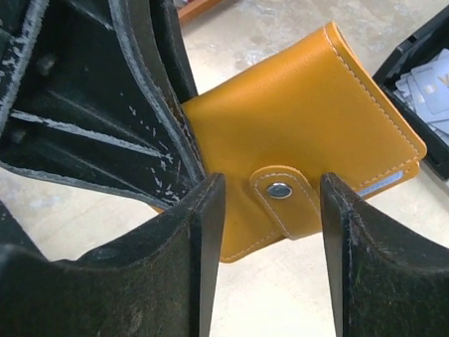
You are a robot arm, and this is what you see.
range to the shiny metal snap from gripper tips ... 0.6 centimetres.
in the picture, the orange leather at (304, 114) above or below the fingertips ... Above.
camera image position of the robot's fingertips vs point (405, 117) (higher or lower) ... Lower.
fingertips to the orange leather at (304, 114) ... 3.3 centimetres.
